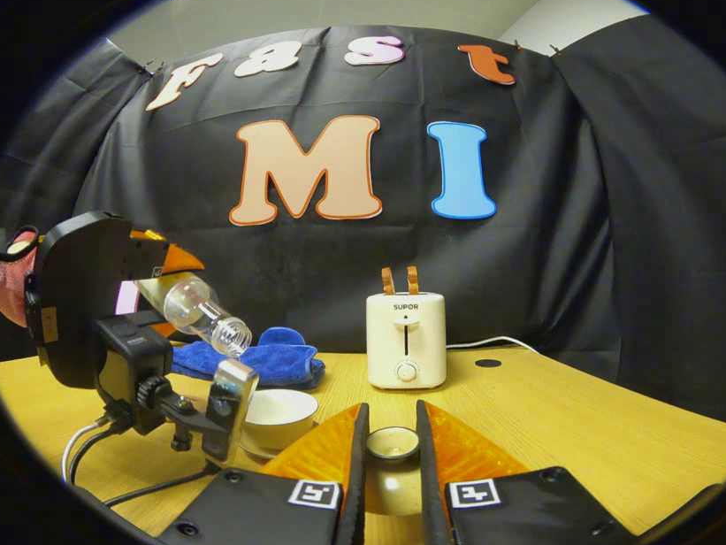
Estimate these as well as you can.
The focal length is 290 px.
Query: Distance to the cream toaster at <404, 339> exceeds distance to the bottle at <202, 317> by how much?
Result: 17.4 cm.
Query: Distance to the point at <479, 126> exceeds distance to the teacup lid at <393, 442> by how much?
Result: 57.8 cm.
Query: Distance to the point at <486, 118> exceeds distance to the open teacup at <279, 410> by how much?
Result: 44.9 cm.
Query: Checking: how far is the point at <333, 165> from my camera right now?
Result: 68.2 cm.
